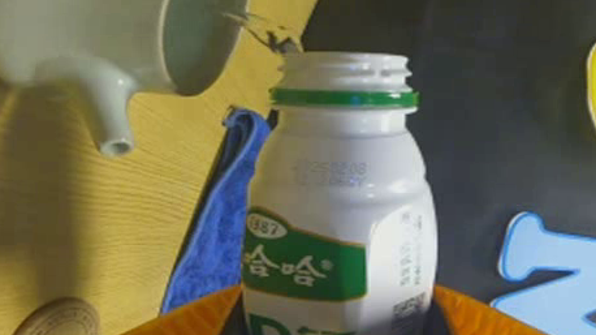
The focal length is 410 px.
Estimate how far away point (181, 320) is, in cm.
10.8
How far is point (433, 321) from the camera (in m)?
0.12
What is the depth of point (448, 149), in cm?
54.0
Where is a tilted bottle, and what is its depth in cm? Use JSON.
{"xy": [340, 248], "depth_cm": 9.7}
